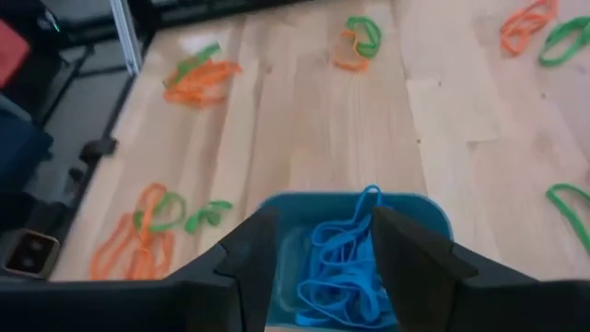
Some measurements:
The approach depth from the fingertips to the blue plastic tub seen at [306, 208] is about 5.5 inches.
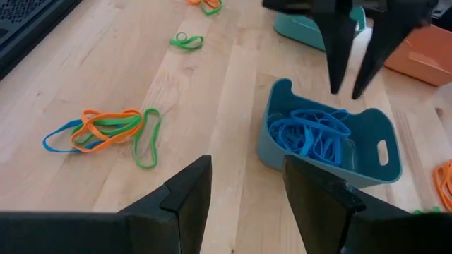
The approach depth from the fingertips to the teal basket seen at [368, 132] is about 7.0 inches.
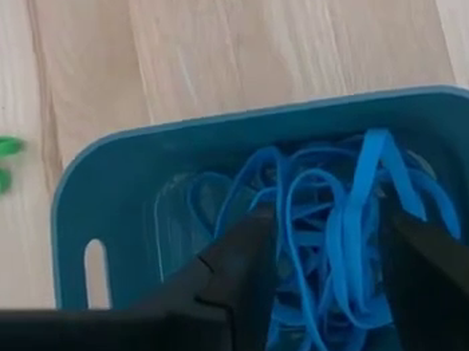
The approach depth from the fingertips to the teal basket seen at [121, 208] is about 2.2 inches.
